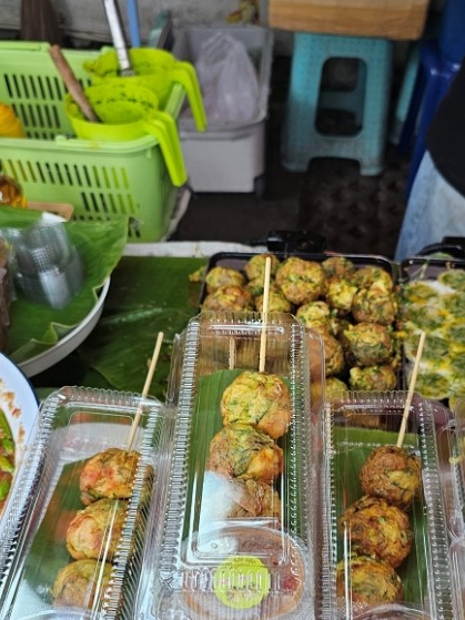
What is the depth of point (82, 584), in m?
0.466
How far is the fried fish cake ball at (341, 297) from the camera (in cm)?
72.3
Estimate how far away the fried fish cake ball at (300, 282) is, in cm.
73.0
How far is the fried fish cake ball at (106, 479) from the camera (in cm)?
51.5
